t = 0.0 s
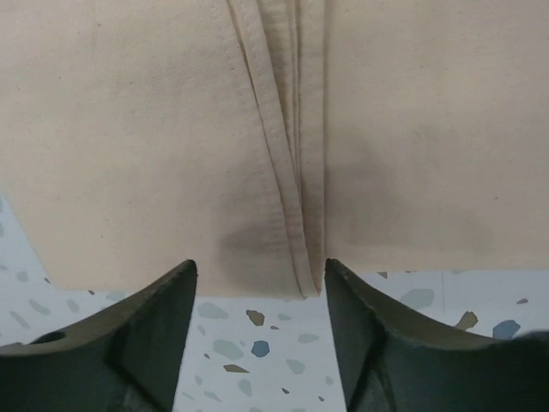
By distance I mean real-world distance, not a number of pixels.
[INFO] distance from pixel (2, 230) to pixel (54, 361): 0.23 meters
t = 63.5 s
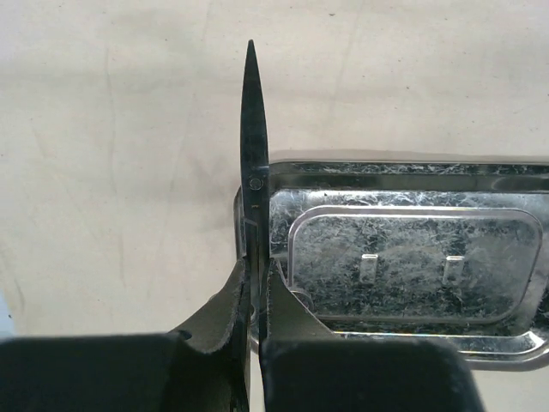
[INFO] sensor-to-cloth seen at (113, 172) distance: 0.22 meters
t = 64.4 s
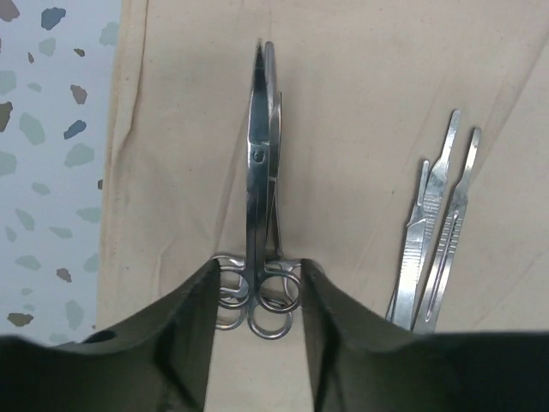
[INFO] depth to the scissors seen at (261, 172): 0.17 meters
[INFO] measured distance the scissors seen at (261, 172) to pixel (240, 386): 0.14 meters
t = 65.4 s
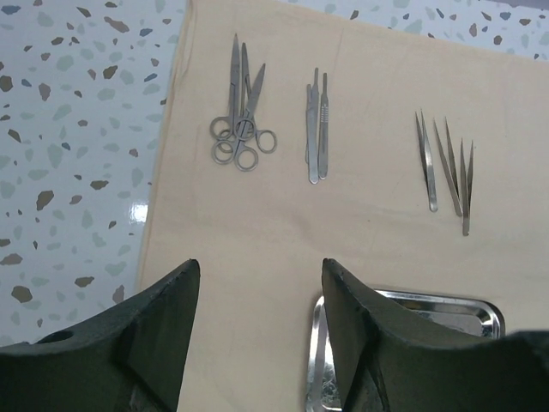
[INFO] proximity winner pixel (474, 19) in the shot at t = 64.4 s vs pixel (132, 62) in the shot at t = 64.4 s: pixel (474, 19) in the shot at t = 64.4 s
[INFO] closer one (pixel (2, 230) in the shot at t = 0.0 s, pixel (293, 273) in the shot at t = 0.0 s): pixel (293, 273) in the shot at t = 0.0 s
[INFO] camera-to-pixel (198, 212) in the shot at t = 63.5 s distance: 0.23 meters
